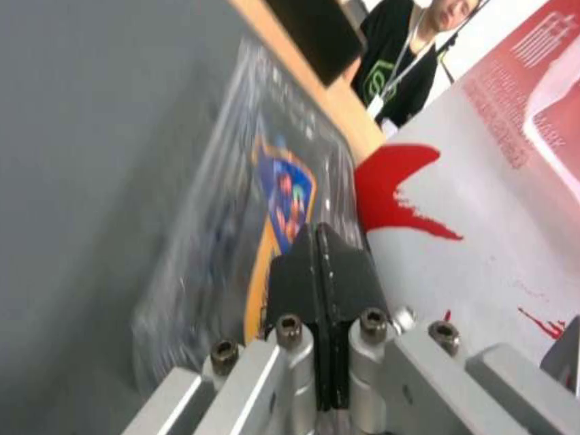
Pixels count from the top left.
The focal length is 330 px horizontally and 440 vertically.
The 3D distance between the red-and-white bag at (492, 197) and the surface at (33, 292) comes to 29.7 cm.
Of the two, the surface at (91, 191) and the red-and-white bag at (492, 197), the one nearest the camera is the surface at (91, 191).
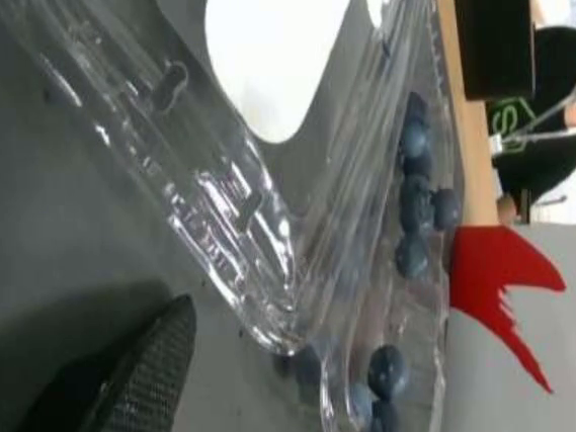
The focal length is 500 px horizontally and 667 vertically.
The 3D distance between the surface at (500, 84) and the surface at (78, 96) comes to 51.8 cm.
Of the two, the surface at (500, 84) and the surface at (475, 114), the one nearest the camera is the surface at (500, 84).
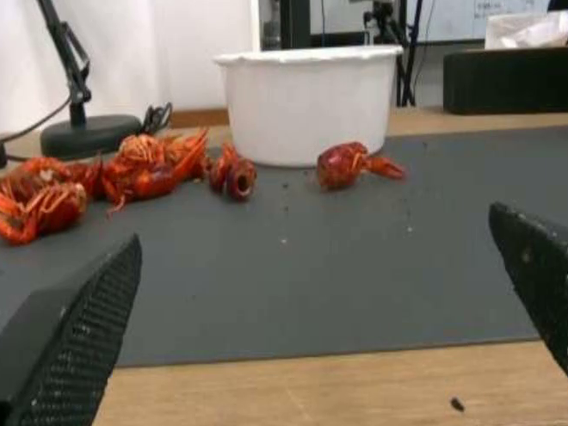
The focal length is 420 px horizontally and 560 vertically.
The 3D distance between the white bowl at (308, 101) and the surface at (566, 290) comes to 35.1 cm.
Of the two, the surface at (464, 12) and the white bowl at (308, 101), the one nearest the camera is the white bowl at (308, 101).
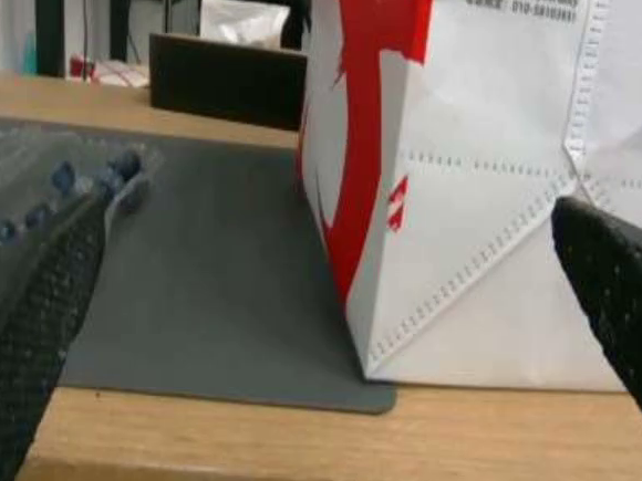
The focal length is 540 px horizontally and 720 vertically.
The 3D distance between the surface at (548, 325) and the bag at (546, 62) comes to 10.0 cm.
Of the two, the bag at (546, 62) and the surface at (236, 108), the one nearest the camera is the bag at (546, 62).
